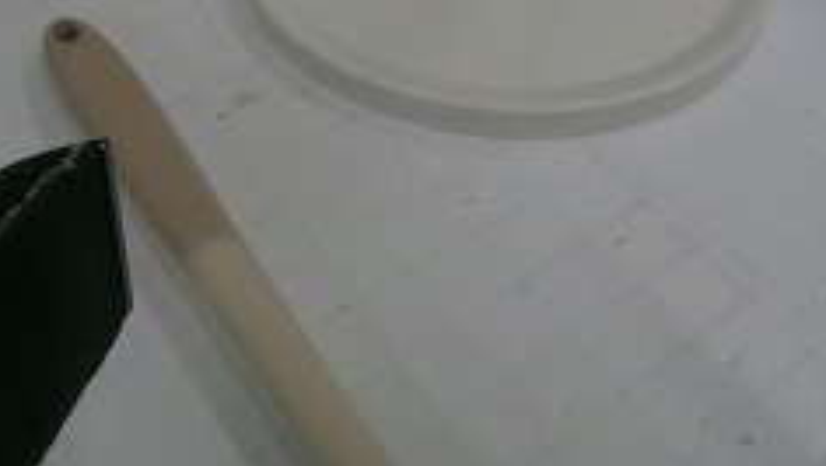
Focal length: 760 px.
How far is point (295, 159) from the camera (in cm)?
23.6
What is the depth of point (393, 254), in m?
0.214
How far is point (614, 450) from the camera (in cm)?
17.8
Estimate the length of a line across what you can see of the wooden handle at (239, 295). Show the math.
Real span ≈ 1.5 cm
Edges: (218, 311), (267, 277)
Span in the image = sqrt((267 - 218)^2 + (311 - 277)^2) = 60 px
